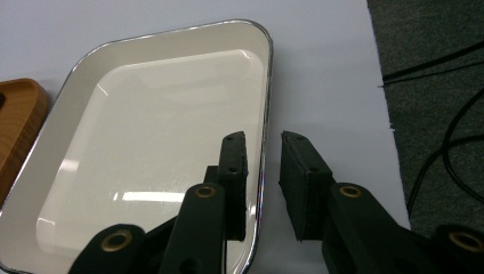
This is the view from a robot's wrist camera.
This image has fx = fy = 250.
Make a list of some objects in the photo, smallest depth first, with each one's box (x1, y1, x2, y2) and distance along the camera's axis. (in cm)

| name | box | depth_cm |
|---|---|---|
| white rectangular tray | [0, 21, 272, 273] | 16.4 |
| brown wooden tray | [0, 79, 49, 208] | 20.7 |

